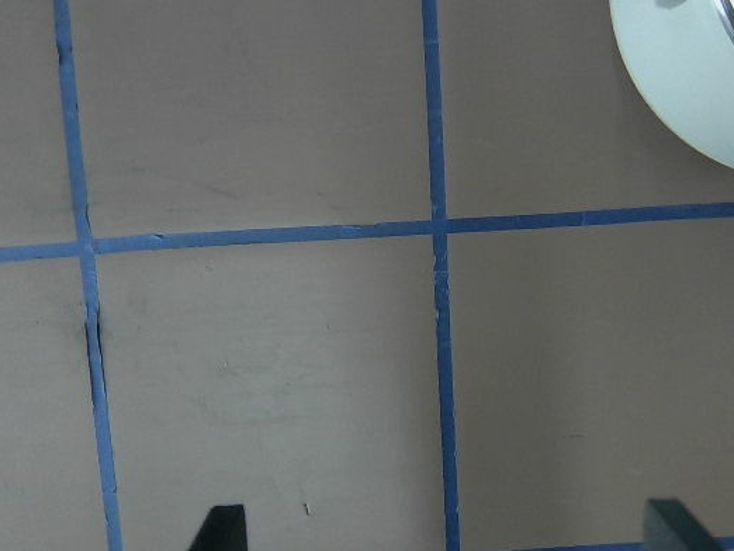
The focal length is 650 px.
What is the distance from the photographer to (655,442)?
449 millimetres

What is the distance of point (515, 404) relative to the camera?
0.45 meters

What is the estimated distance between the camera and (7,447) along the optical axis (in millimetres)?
464

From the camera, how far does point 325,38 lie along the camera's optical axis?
428mm

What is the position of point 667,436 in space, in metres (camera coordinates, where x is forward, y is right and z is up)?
(0.449, 0.211, -0.113)

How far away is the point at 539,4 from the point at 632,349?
24.0 cm

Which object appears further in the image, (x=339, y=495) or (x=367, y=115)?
(x=339, y=495)

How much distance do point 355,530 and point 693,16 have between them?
1.253 feet

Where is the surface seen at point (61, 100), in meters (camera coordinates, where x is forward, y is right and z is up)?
(0.438, -0.202, 0.116)

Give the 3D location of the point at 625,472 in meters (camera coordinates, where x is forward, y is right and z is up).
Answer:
(0.452, 0.182, -0.140)

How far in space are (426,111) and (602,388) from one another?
0.740 ft

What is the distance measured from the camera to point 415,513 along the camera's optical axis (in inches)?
18.12

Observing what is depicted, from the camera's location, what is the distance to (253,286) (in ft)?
1.47

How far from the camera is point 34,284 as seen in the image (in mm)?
451

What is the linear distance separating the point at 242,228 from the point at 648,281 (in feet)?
0.92

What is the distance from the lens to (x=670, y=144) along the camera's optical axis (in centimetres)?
42.8

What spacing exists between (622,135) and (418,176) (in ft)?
0.45

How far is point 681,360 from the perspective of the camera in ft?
1.45

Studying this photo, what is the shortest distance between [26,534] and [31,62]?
328 mm
